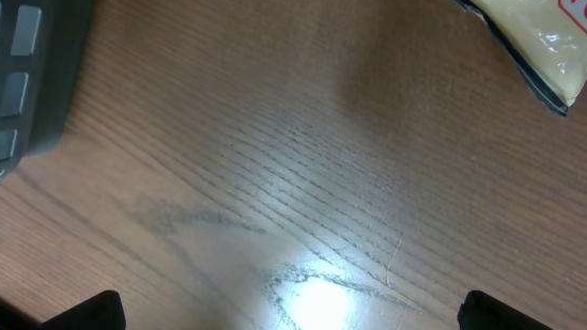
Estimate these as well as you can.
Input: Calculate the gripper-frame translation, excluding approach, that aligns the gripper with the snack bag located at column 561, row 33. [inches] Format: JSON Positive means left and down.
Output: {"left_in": -4.1, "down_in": -2.7}
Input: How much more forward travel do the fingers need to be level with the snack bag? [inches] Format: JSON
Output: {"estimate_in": 2.8}
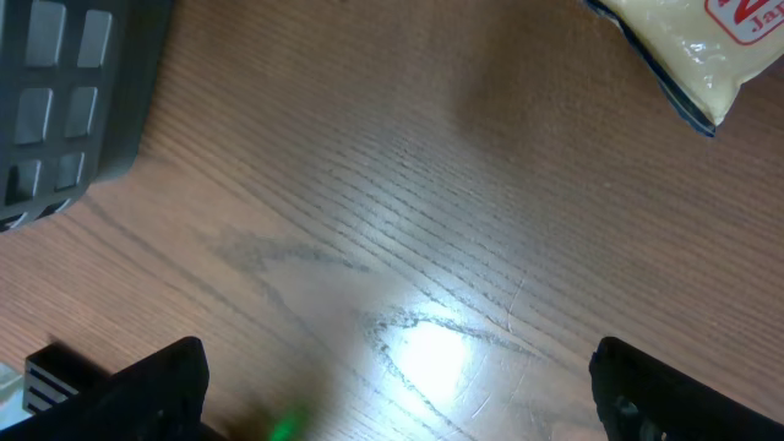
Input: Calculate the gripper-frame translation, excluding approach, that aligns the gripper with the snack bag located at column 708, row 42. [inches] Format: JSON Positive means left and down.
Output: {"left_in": -4.1, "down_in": -2.7}
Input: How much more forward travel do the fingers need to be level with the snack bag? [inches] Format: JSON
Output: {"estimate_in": 2.8}
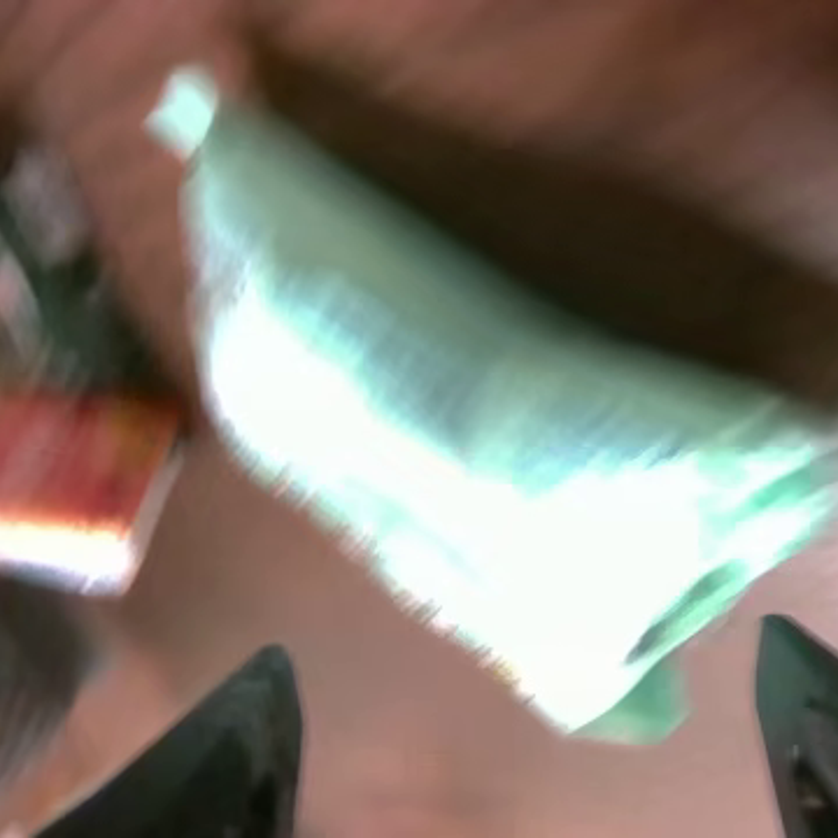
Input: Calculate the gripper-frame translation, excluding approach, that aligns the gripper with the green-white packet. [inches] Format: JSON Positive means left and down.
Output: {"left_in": -0.3, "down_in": -0.9}
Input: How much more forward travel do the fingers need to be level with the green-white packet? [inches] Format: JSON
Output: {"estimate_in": 0.5}
